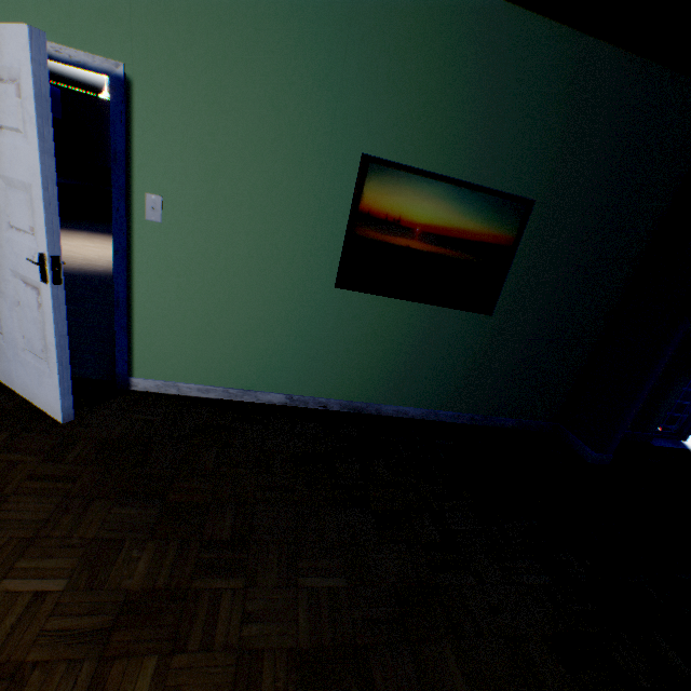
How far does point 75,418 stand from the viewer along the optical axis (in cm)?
244

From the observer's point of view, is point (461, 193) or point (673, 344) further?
point (673, 344)

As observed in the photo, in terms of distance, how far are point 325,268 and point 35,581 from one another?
93.6 inches

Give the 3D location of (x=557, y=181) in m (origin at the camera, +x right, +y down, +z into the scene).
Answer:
(1.71, -1.31, 2.78)

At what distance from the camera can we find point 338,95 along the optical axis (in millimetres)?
2330

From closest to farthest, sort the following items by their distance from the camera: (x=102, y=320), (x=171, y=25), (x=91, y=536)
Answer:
(x=91, y=536) → (x=171, y=25) → (x=102, y=320)

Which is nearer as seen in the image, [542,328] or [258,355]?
[258,355]

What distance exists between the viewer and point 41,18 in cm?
197

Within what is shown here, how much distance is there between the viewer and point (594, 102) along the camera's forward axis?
2.59m

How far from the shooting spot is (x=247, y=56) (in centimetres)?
218

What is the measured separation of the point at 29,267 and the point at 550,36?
372 centimetres

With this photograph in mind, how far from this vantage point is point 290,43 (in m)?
2.19

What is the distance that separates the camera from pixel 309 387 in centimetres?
315

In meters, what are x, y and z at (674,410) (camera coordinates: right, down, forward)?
(4.23, 0.84, 4.45)

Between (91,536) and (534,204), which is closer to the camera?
(91,536)

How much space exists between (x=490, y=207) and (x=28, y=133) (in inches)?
117

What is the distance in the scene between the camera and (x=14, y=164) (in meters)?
1.90

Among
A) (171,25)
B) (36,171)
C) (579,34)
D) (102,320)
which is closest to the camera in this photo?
(36,171)

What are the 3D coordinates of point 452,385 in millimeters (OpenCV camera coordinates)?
(1053, 397, 3387)

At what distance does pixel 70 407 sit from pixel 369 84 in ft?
9.82

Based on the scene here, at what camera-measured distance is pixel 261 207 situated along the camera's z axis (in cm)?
252

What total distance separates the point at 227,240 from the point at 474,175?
1949mm

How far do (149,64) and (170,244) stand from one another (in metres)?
1.07
